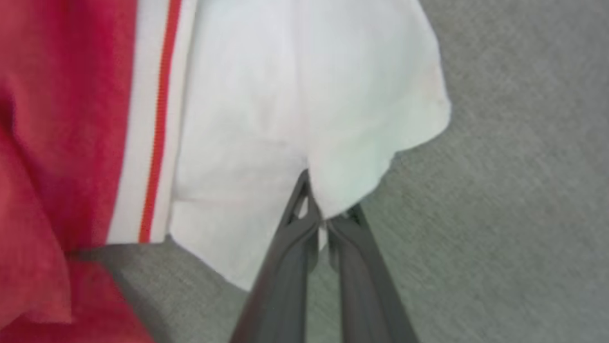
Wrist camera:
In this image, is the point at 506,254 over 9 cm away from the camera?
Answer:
yes
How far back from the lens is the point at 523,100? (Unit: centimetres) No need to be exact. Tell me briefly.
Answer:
Looks like 11 cm.
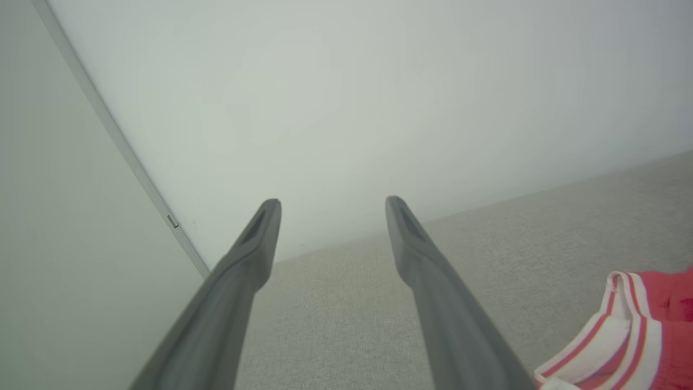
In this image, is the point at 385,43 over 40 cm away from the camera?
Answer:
yes
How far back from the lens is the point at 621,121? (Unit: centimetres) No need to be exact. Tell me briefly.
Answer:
Looks like 54 cm.
